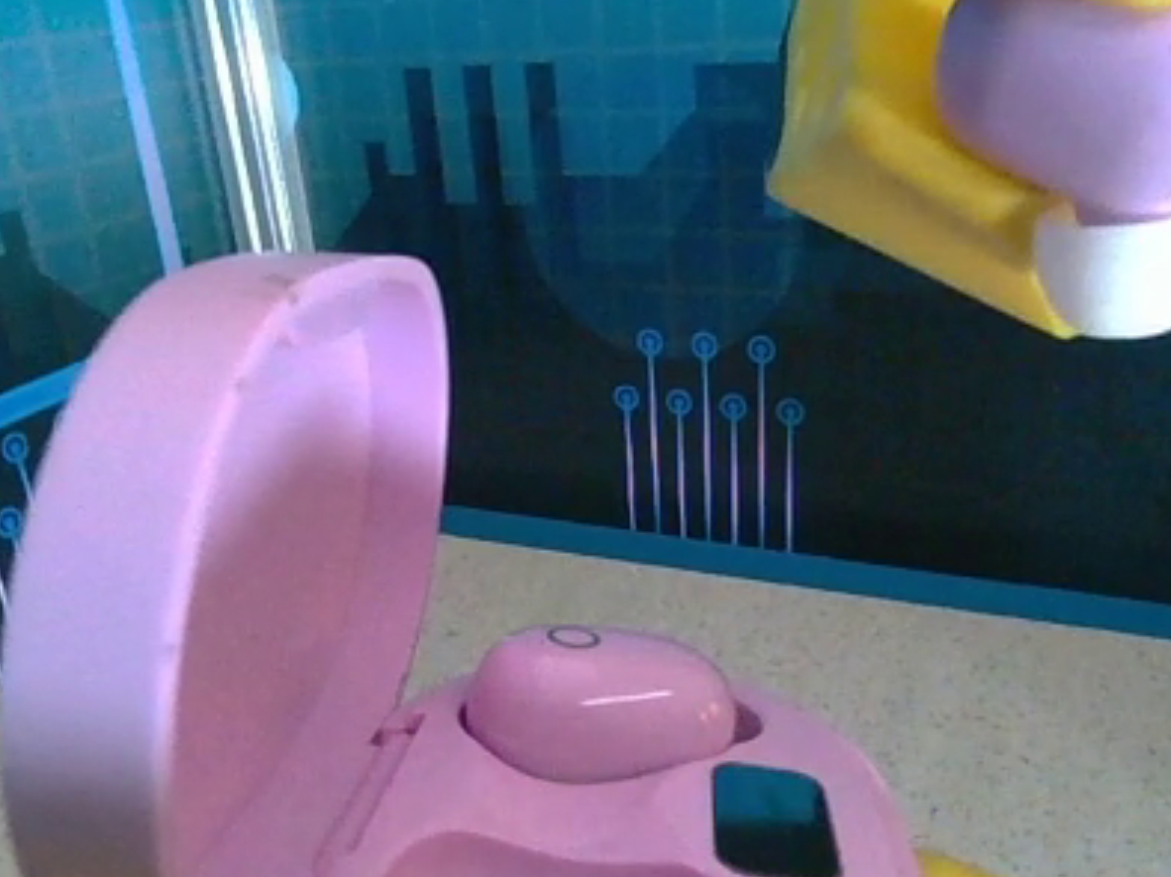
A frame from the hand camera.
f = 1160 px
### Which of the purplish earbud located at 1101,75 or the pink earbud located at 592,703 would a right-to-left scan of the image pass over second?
the pink earbud

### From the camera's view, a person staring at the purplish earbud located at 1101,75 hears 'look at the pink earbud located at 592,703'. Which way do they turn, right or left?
left

